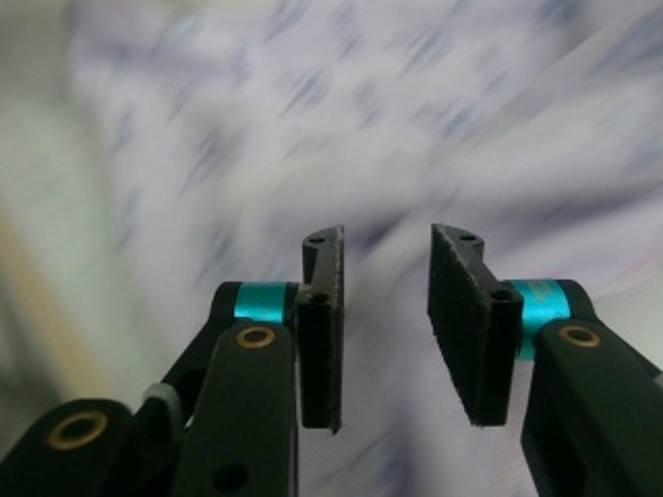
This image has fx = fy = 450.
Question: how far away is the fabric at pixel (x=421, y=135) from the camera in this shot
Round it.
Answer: Somewhere near 0.21 meters.

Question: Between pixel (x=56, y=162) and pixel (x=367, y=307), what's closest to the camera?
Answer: Pixel (x=367, y=307).

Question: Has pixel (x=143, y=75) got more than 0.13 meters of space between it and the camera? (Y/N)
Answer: Y

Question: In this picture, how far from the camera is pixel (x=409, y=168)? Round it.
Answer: I'd estimate 0.20 meters.

